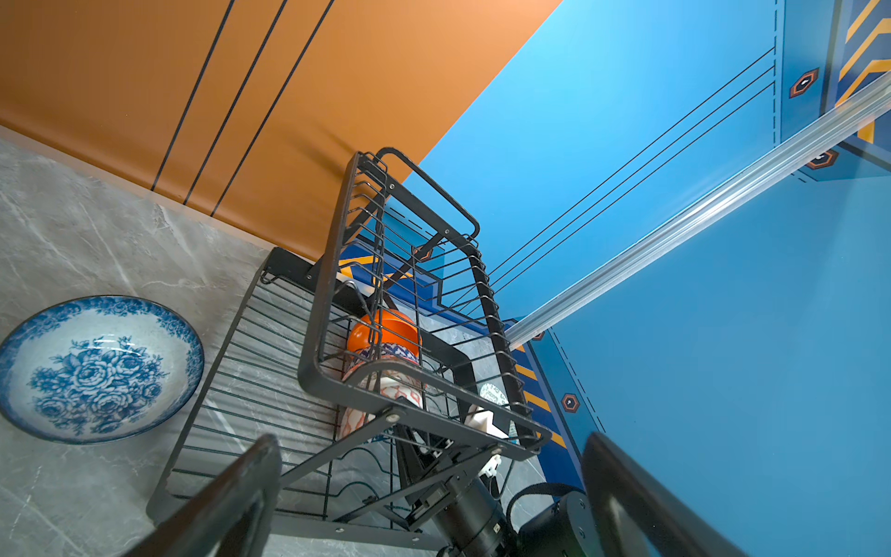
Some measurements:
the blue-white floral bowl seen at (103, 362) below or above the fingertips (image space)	above
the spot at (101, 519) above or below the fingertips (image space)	below
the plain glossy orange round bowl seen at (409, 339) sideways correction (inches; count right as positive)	-1.3
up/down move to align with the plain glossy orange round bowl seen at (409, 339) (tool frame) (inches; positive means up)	-7.9
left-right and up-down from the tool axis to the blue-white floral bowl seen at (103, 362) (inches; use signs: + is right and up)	-11.5, -4.1
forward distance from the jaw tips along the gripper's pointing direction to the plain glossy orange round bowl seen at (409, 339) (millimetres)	312
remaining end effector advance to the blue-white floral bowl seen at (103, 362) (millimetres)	158
